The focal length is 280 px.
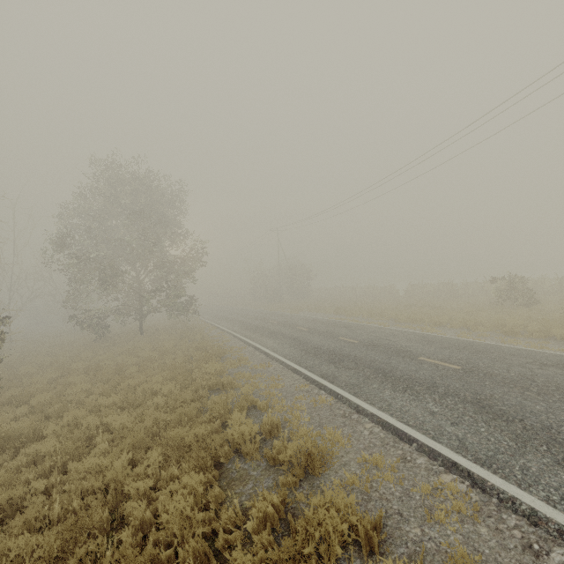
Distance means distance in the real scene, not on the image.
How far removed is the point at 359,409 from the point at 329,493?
3.57 metres

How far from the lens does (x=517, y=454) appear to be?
15.6ft

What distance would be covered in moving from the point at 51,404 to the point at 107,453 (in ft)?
17.2

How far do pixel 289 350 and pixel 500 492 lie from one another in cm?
979

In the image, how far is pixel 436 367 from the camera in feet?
29.3

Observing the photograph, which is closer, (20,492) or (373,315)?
(20,492)

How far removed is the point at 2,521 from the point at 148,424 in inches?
110

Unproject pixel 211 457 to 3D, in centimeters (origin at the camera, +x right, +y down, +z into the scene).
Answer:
(-150, 377, 605)

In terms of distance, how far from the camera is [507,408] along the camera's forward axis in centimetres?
610

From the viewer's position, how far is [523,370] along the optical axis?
7938 mm

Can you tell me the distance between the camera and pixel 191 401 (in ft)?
29.7

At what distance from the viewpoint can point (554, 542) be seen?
343 centimetres

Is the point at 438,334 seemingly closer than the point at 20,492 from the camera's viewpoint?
No

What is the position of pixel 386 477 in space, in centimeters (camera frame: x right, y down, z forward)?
(177, 331, 479)

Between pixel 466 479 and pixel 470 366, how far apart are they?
5.07 metres

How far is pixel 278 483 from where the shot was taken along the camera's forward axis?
5.03 m

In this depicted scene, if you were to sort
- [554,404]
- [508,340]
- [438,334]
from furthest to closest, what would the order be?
[438,334] > [508,340] > [554,404]

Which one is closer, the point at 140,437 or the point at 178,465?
the point at 178,465

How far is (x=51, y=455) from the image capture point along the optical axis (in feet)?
23.6

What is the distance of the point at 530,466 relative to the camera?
4461mm

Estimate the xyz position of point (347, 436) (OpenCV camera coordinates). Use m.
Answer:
(1.45, 3.40, 6.21)

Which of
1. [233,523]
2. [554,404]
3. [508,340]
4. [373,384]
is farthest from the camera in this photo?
[508,340]

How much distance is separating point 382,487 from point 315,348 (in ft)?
27.8
